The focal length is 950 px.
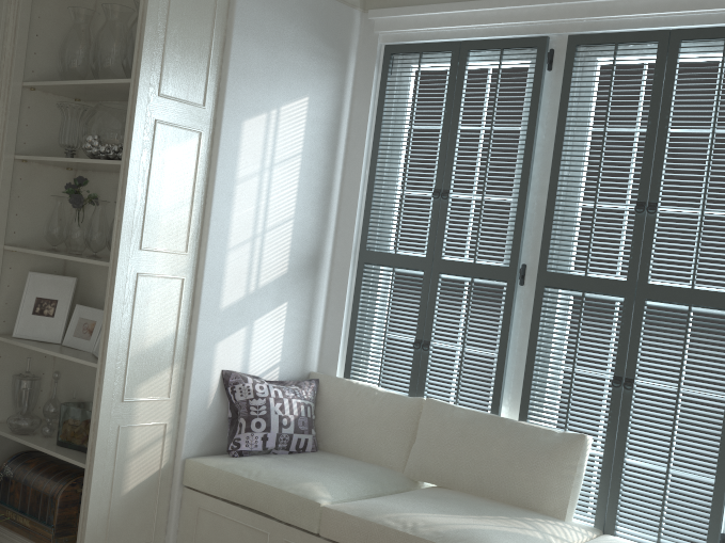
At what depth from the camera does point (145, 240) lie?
12.4 feet

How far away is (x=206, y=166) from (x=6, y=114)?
3.31ft

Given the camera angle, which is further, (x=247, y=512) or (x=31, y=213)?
(x=31, y=213)

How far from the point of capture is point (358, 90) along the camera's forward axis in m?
4.56

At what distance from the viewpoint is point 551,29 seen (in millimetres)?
3923

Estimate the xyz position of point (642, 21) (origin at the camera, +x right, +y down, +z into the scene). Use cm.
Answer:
(109, -97, 367)

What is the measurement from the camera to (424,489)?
3.89 meters

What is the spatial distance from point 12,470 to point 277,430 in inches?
45.6

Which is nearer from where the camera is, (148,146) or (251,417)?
(148,146)

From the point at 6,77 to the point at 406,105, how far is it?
179 centimetres

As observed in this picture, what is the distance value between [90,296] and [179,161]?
3.12ft

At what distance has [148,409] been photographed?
152 inches

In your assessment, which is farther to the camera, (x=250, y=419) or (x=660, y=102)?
(x=250, y=419)

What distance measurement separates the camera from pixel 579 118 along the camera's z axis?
3847 mm

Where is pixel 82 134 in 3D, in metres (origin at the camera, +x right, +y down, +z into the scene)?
(-1.16, -0.57, 3.99)

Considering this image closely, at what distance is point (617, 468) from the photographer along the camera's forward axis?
356 cm

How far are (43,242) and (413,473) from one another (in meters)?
2.03

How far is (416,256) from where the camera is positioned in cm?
423

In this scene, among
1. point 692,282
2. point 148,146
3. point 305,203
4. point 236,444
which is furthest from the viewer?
point 305,203

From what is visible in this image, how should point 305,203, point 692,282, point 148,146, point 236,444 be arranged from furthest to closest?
point 305,203, point 236,444, point 148,146, point 692,282

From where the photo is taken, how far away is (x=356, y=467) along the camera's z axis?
3992mm

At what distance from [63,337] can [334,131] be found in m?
1.62

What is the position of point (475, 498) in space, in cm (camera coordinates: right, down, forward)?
(45, 90, 372)
